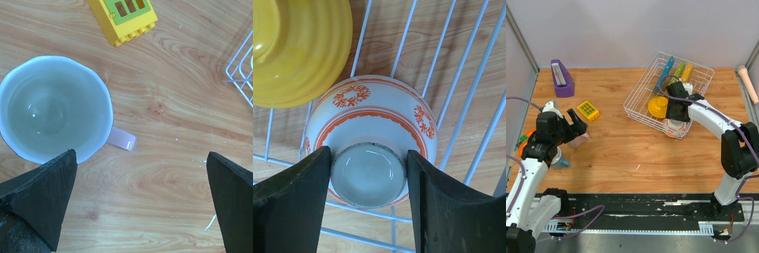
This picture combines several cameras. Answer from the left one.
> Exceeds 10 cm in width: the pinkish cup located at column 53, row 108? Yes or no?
No
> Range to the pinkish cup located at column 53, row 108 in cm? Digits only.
26.2
